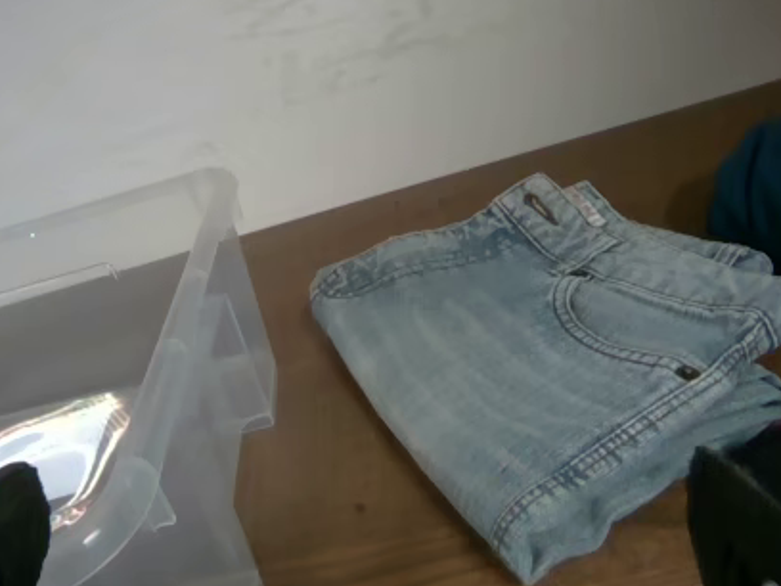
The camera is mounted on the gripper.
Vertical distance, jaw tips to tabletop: 6.8 in.
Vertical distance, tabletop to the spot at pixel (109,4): 9.3 in.
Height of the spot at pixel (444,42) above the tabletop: 5.0 in.
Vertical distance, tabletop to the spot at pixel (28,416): 0.0 in.
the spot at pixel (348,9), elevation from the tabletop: 7.0 in.
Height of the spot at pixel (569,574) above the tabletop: 0.0 in.
